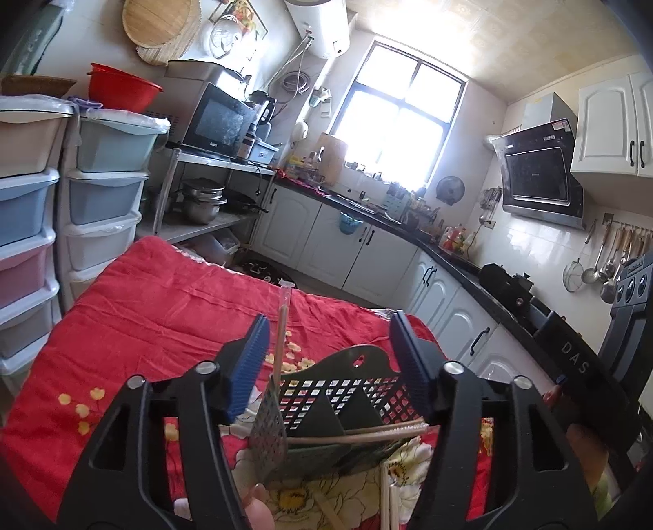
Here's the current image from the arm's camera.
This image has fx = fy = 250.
Check: the red floral cloth located at (163,310) nearer than 0.2 m to camera?
[A] Yes [B] No
B
Straight-line distance, the red floral cloth located at (163,310) to pixel (315,193)?
[A] 1.59 m [B] 2.96 m [C] 5.50 m [D] 10.21 m
A
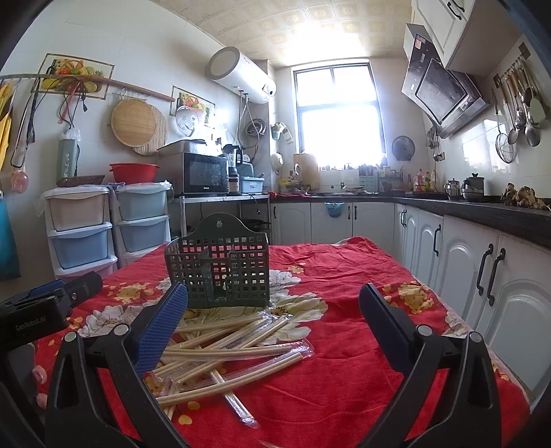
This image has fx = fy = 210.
Check: pixel (105,200) nearer than 0.5 m to camera?
[A] No [B] Yes
A
Straight-line distance, pixel (275,392) to pixel (326,63)?
[A] 15.73 m [B] 3.28 m [C] 1.50 m [D] 7.18 m
B
